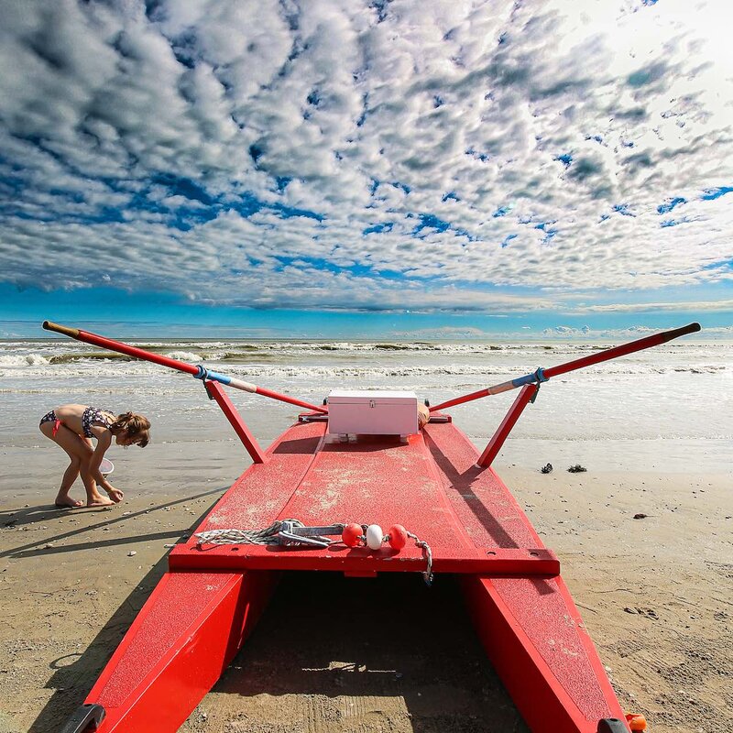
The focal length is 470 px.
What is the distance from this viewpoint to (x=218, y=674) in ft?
7.30

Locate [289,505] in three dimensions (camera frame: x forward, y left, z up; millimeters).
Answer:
(3195, 531, -951)

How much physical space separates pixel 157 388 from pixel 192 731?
12.8 metres

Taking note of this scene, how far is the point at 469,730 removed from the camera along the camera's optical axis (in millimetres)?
2033

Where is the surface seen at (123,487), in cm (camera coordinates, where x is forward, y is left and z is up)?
(550, 287, -143)

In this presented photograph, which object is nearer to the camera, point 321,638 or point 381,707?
point 381,707

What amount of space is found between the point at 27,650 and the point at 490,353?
32915 mm

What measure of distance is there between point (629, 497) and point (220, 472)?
4907 mm

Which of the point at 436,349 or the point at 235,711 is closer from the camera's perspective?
the point at 235,711

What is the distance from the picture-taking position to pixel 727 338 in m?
62.9

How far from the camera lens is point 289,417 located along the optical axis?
9.44 m

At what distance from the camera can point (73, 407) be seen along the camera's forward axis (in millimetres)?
4918

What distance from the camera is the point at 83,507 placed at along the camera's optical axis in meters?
4.85

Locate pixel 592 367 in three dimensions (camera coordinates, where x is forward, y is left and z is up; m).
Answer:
(19.92, -9.65, -0.06)

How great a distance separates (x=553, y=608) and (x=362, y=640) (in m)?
1.08

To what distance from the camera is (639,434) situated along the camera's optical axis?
319 inches

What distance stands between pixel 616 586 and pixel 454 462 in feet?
5.36

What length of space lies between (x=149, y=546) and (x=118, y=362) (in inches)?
859

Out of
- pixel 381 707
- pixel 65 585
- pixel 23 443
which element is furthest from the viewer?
pixel 23 443

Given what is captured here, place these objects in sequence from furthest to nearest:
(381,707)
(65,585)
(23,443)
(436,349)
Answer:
(436,349), (23,443), (65,585), (381,707)

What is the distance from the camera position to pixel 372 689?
7.48ft

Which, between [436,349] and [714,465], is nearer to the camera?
[714,465]

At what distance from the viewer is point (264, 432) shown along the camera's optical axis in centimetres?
830
